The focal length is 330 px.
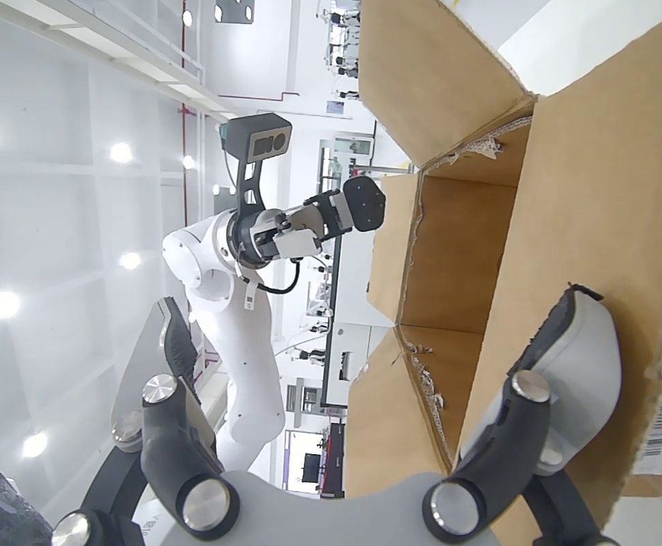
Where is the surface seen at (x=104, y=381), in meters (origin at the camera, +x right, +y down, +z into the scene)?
(-2.997, 1.468, 4.468)

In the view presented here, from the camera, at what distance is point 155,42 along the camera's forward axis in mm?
4394

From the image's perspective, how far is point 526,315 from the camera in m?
0.14

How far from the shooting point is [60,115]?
3.54 meters

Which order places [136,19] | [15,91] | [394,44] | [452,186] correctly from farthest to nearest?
[136,19] → [15,91] → [452,186] → [394,44]

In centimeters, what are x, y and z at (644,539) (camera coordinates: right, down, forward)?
(23.4, 20.0, 22.9)

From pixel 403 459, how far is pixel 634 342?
8.72 inches

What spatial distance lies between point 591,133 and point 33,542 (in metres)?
0.76

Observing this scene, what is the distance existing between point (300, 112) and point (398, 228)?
17.536 ft

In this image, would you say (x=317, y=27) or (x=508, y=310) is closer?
(x=508, y=310)

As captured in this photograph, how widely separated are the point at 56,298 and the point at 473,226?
466.3cm

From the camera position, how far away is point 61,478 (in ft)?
12.81

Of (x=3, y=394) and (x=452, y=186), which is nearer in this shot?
(x=452, y=186)

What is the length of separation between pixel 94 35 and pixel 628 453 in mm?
4927

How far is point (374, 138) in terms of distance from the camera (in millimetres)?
5099

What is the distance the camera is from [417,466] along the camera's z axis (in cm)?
24.3

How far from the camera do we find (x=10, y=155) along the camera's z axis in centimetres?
312.6

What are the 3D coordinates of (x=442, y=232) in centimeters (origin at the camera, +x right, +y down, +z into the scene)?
(15.8, -5.0, 46.9)

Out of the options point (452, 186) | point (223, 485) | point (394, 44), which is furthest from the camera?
point (452, 186)

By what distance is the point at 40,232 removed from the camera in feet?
11.44

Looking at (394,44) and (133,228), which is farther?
(133,228)

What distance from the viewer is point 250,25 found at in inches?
195.79

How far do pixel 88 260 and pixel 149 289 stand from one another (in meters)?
1.06
